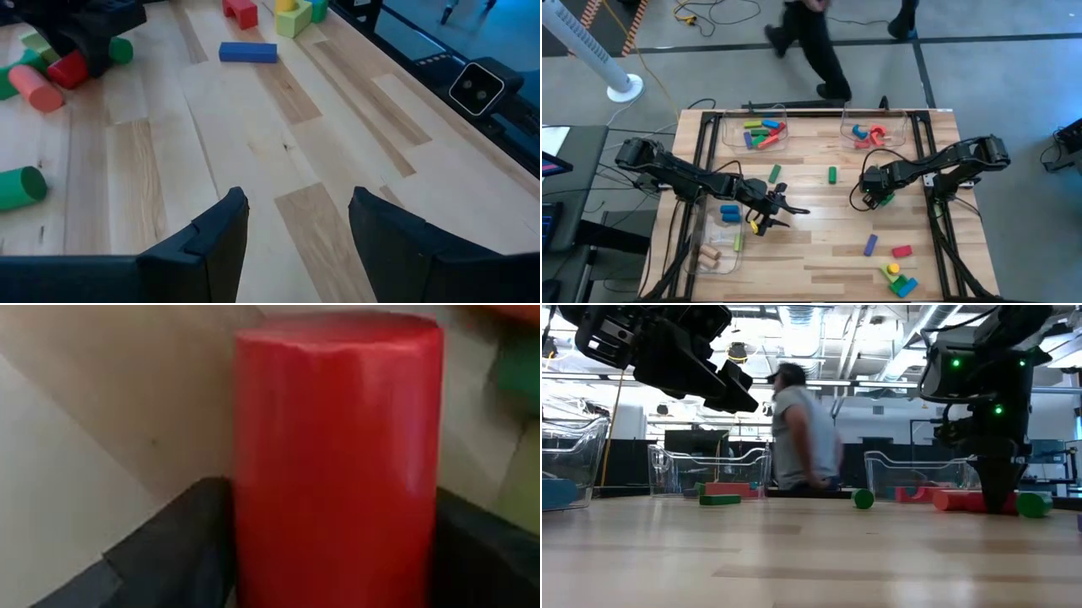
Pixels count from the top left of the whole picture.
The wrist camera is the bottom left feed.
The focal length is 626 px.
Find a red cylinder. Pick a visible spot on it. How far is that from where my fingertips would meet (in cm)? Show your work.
Where the fingertips would meet: at (322, 506), depth ≈ 10.9 cm
Red cylinder: at (333, 493), depth ≈ 8.1 cm
Ahead = object depth − fingertip depth = 8.1 − 10.9 = -2.8 cm
Right of the fingertips ≈ -0.1 cm
Down from the fingertips ≈ -0.6 cm
Distance = √(ahead² + right² + down²) = √((-2.8)² + (-0.1)² + (-0.6)²) = 2.9 cm
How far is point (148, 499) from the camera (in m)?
0.109
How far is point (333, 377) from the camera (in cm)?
7.7
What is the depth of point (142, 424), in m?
0.106
